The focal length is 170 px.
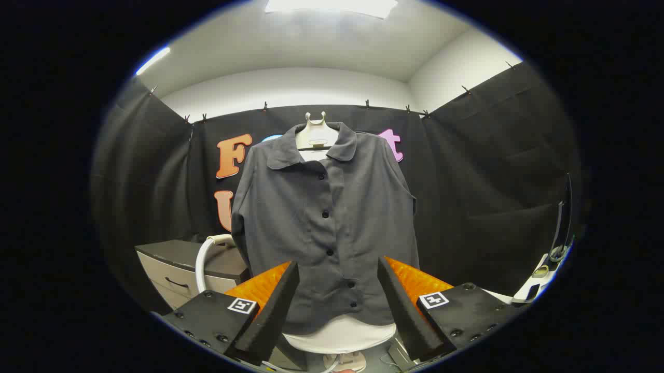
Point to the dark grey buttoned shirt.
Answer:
(321, 227)

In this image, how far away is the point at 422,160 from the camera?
3.710 ft

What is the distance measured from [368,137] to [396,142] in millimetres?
779

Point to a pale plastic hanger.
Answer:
(316, 135)

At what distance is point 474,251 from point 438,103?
163.7 centimetres

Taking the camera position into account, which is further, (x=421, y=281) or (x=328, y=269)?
(x=328, y=269)

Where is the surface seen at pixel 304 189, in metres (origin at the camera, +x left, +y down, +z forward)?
(0.075, -0.011, 0.393)

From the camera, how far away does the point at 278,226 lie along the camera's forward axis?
0.363 meters

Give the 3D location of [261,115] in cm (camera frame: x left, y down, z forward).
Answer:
(57.3, -69.0, 109.2)

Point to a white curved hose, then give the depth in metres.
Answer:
[201,264], 0.310 metres

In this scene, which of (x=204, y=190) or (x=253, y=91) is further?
(x=253, y=91)

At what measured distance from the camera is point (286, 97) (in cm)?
125.3

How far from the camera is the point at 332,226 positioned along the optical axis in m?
0.367

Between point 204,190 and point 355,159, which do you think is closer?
point 355,159

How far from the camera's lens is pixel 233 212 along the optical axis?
1.077ft

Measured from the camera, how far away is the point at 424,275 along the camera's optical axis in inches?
3.83

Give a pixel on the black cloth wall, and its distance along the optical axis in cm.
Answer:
(482, 182), 81.9 cm

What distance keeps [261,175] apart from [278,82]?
1564 millimetres

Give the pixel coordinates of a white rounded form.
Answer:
(340, 335)

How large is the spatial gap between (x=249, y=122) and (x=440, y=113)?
1.529 metres

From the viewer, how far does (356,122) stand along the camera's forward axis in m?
1.117

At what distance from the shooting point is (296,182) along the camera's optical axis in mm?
397
